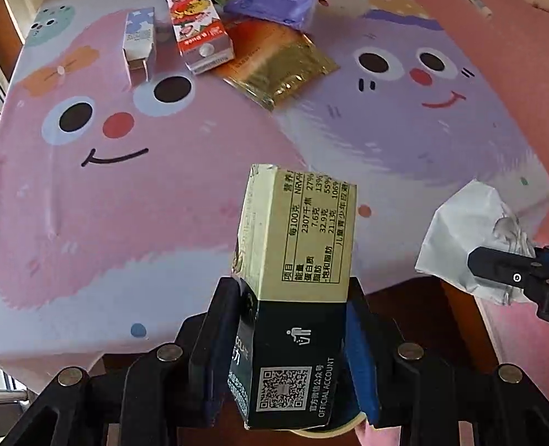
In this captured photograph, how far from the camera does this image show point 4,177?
27.6 centimetres

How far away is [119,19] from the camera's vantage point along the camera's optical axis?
38.9 cm

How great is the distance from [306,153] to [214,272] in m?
0.141

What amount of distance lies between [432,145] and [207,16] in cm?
28.9

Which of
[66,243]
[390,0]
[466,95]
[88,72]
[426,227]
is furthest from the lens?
[390,0]

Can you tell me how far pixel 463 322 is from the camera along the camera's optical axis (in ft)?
2.519

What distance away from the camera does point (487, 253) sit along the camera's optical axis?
176 mm

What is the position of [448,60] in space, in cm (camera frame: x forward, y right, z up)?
(41.7, 25.9, 23.9)

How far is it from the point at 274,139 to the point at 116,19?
1.050 feet

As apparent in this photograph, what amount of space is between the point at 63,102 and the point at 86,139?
0.077 metres

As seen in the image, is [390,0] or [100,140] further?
[390,0]

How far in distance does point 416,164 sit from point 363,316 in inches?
10.83

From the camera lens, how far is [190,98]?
333 mm

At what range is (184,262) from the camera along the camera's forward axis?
26.5 centimetres

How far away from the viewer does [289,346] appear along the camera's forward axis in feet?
0.338

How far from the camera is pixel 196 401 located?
0.068 meters

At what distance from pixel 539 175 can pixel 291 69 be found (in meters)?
0.352

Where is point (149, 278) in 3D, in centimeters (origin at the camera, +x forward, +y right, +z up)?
(25.7, -9.9, -4.5)

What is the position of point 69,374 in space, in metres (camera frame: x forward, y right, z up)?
(0.068, -0.051, -0.038)

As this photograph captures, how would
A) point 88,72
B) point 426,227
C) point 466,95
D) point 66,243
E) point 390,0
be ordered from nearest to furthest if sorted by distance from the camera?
point 66,243, point 426,227, point 88,72, point 466,95, point 390,0

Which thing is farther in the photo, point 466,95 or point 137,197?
point 466,95

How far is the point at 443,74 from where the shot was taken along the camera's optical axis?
400 mm

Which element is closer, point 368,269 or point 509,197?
point 368,269
